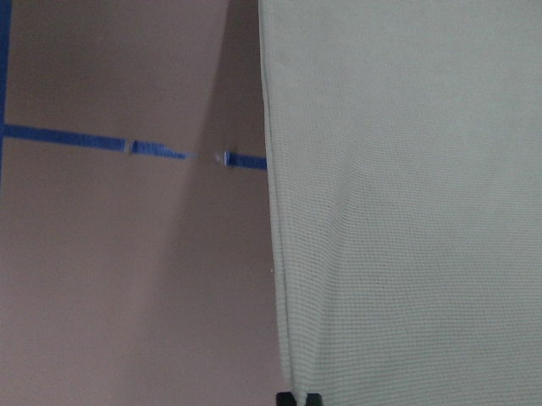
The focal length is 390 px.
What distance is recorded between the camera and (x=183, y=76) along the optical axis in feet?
0.991

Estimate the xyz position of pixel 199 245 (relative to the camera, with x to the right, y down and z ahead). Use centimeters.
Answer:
(-5.7, 3.2, 31.0)

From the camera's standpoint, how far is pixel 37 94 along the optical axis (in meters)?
0.289

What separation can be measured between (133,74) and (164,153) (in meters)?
0.063

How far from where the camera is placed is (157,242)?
304 millimetres

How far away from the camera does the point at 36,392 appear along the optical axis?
29.5 cm

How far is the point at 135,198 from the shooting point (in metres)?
0.306

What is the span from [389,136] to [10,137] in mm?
270

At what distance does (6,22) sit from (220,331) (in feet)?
0.913

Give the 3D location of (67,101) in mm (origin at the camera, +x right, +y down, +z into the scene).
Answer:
(-152, -77, 293)

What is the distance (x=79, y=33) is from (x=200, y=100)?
0.323ft

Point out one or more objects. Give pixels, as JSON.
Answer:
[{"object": "shirt", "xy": [406, 211]}]

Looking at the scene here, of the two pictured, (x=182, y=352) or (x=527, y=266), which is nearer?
(x=527, y=266)

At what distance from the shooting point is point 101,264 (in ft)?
0.976

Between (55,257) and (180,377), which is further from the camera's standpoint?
(180,377)

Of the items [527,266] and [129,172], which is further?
[129,172]

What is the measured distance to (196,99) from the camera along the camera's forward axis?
305mm

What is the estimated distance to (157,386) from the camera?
0.309 m
